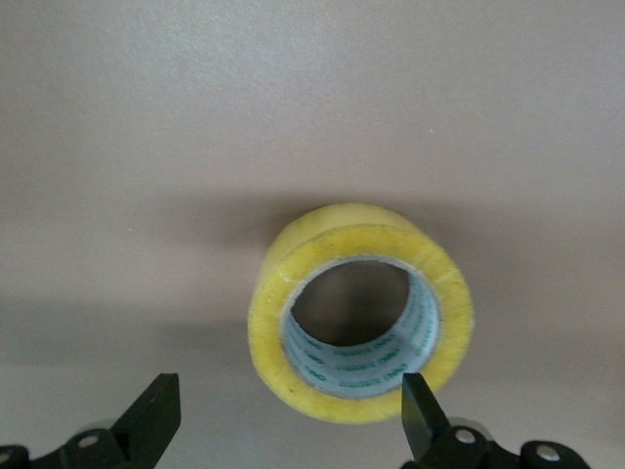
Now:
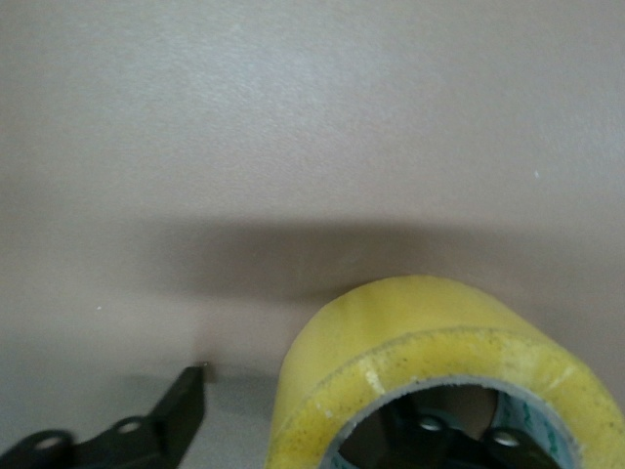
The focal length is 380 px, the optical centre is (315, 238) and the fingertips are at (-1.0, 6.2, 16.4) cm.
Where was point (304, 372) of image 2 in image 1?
[273, 260]
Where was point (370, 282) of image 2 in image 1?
[319, 207]
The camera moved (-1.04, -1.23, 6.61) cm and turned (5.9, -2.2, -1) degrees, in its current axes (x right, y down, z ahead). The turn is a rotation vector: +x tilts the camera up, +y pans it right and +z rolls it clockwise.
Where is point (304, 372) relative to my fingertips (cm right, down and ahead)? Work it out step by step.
Match in image 1: (273, 260)
Lens distortion: small
With the camera's turn undone = (273, 260) rotated by (-5.9, 2.2, 1) degrees = (287, 299)
Disparity in y = 299 - 372 = -73 px
Pixels from centre = 299 - 238 = 61 px
Depth = (focal length * move down - pixels from centre * move ahead) / disparity = (380 * (-1.23) - 61 * 6.61) / (-73) = (-467.4 - 403.21) / (-73) = -870.61 / (-73) = 11.9 cm
Right of the camera = (x - centre x) * depth / focal length = (304 - 315) * 11.9 / 380 = -0.3 cm
Down from the camera = (y - centre y) * depth / focal length = (372 - 238) * 11.9 / 380 = 4.2 cm
From the fingertips = (right, down, depth) - fingertips = (-0.3, 4.2, 11.9) - (-1.0, 6.2, 16.4) = (0.7, -2.0, -4.5) cm
Between the fingers? no
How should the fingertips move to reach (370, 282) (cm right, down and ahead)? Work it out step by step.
Match in image 1: (319, 207)
Lens distortion: small
With the camera's turn undone = (319, 207) rotated by (-5.9, 2.2, 1) degrees = (334, 246)
Disparity in x = 334 - 370 = -36 px
Pixels from centre = 334 - 315 = 19 px
Depth = (focal length * move right - pixels from centre * move ahead) / disparity = (380 * (-1.04) - 19 * 6.61) / (-36) = (-395.2 - 125.59) / (-36) = -520.79 / (-36) = 14.5 cm
Right of the camera = (x - centre x) * depth / focal length = (370 - 315) * 14.5 / 380 = 2.1 cm
Down from the camera = (y - centre y) * depth / focal length = (282 - 238) * 14.5 / 380 = 1.7 cm
From the fingertips = (right, down, depth) - fingertips = (2.1, 1.7, 14.5) - (-1.0, 6.2, 16.4) = (3.1, -4.5, -1.9) cm
Between the fingers? no
